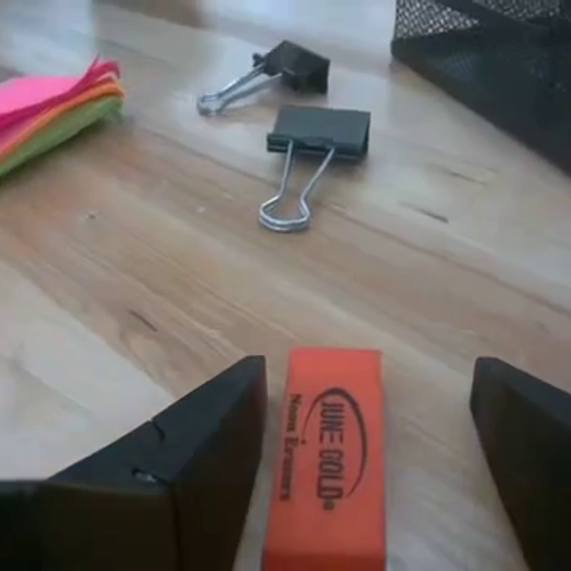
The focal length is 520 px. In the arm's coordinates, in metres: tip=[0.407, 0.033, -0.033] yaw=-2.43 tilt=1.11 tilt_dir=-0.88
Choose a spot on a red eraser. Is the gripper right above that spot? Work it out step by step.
Red eraser: at (327, 454)
Where the gripper would land: (371, 376)
Error right in the picture: about -0.010 m
Error up in the picture: about -0.026 m
Picture right, in the arm's axes = (cos(yaw), sin(yaw)) = (cos(-2.43), sin(-2.43)) = (-0.757, -0.653)
Picture up, in the arm's axes = (-sin(yaw), cos(yaw)) = (0.653, -0.757)
Move = error right * picture right + error up * picture up = -0.010 * (-0.757, -0.653) + (-0.026) * (0.653, -0.757) = (-0.009, 0.026) m
Goal = tip + move = (0.407, 0.033) + (-0.009, 0.026) = (0.398, 0.059) m
Length of the move = sqrt((-0.009)^2 + 0.026^2) = 0.028 m
Lined up (within 0.02 m)? 0.028 >= 0.02, so no
